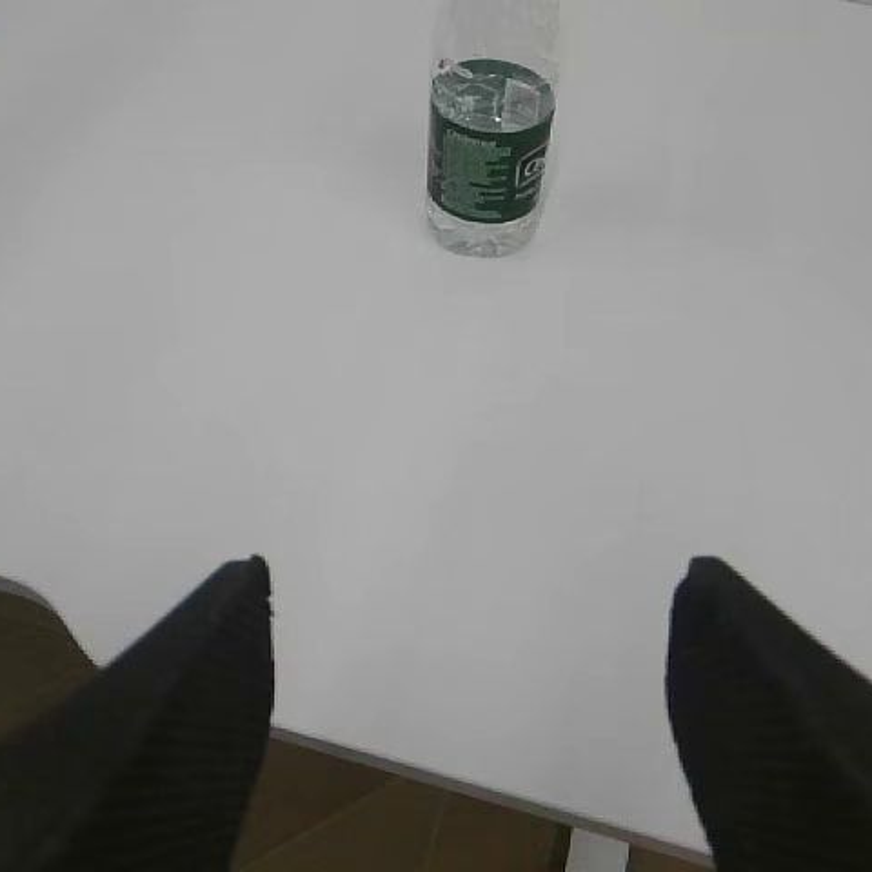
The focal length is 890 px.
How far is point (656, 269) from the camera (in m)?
0.48
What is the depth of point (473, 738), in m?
0.33
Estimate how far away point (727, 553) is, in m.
0.38
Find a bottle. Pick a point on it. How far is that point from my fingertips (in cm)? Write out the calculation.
Where the fingertips would meet: pixel (468, 590), depth ~ 12.1 cm
Bottle: pixel (495, 71), depth ~ 40.6 cm
Ahead = object depth - fingertip depth = 40.6 - 12.1 = 28.5 cm
Right of the fingertips ~ 0.9 cm
Down from the fingertips ~ -17.6 cm
Distance = sqrt(ahead**2 + right**2 + down**2) = sqrt(28.5**2 + 0.9**2 + (-17.6)**2) = 33.5 cm
